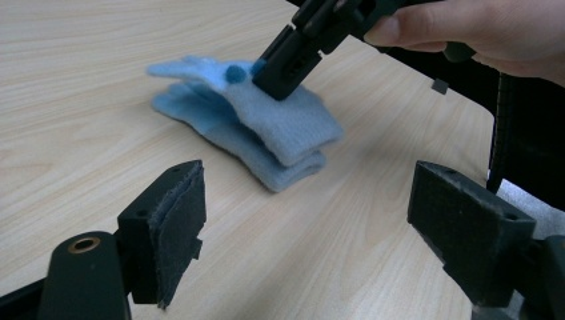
From where the picture was taken, the top glove seen at <280, 123> is about 18cm away.
Of the spot at <347, 42> and the spot at <185, 250>, the one farther from the camera is the spot at <347, 42>.
The spot at <160, 71> is at a depth of 19cm.
